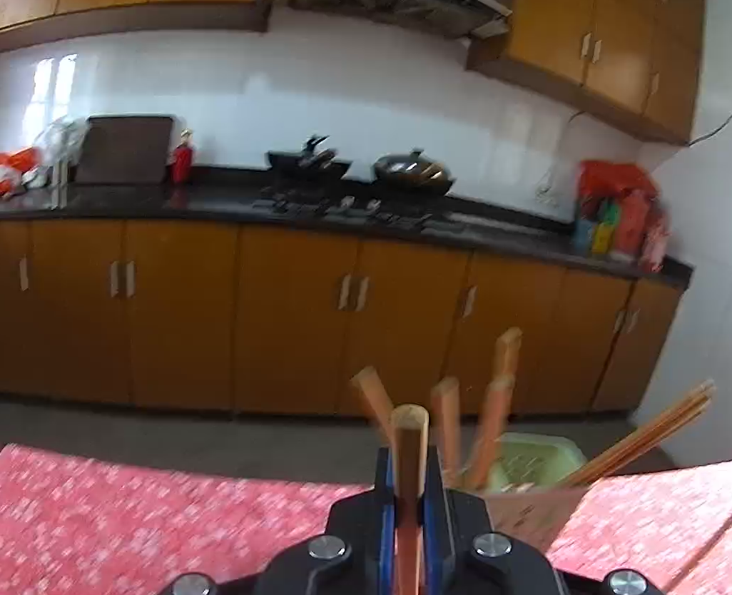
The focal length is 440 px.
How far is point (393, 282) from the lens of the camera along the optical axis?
1.434 metres

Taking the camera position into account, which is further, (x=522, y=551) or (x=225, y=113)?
(x=225, y=113)

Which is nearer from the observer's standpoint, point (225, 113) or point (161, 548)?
point (161, 548)

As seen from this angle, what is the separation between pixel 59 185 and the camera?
1496mm

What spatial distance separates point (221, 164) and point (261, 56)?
19.27 inches

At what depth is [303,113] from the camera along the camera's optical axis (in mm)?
1723

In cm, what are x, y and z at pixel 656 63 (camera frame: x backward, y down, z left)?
(-150.4, -115.5, -129.1)

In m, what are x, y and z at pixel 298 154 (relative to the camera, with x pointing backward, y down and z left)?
(-1.435, -0.490, 0.234)

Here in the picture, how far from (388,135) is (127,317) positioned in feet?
4.145

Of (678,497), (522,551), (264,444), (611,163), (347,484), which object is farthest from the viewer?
(611,163)

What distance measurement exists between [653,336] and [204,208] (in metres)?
1.943

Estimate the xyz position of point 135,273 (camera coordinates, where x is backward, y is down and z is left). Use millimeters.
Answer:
(-1258, -95, 730)

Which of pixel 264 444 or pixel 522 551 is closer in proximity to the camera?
pixel 522 551

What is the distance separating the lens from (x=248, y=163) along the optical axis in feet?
5.726

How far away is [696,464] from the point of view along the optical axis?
145.0cm

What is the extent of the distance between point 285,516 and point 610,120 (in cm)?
225.3

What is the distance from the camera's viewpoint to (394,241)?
1391mm

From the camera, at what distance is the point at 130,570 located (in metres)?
0.285

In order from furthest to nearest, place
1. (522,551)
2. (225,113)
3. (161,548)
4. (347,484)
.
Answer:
(225,113) > (347,484) > (161,548) > (522,551)

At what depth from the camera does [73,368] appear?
1.308m

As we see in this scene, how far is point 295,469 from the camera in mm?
1340

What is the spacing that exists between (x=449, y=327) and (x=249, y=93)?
4.108ft

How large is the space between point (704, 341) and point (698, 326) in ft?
0.252
